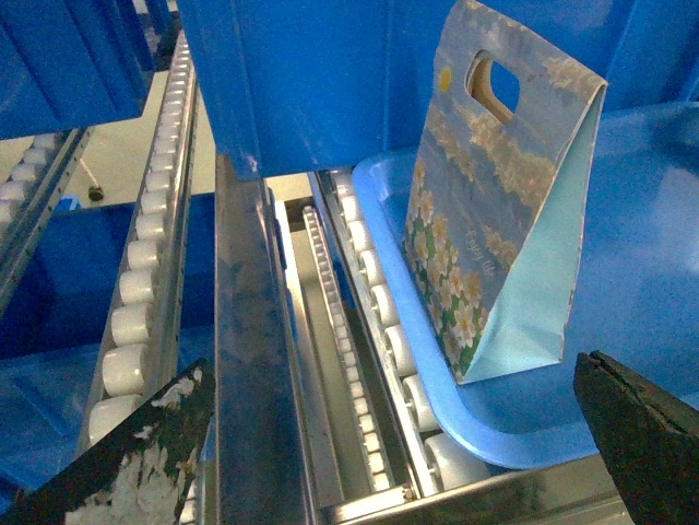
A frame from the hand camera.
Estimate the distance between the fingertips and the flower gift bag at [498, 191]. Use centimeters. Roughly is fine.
around 11 centimeters
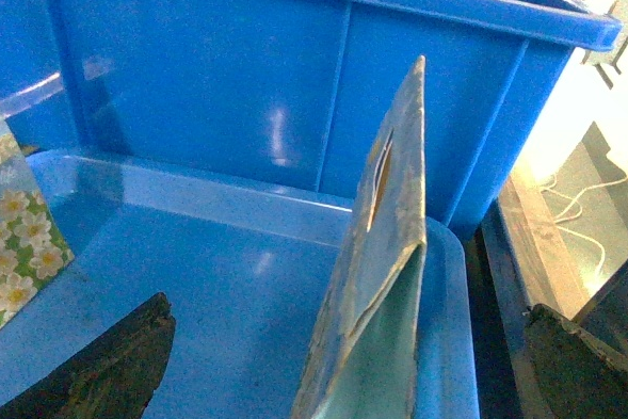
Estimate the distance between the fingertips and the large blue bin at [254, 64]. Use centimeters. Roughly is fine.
around 20 centimeters
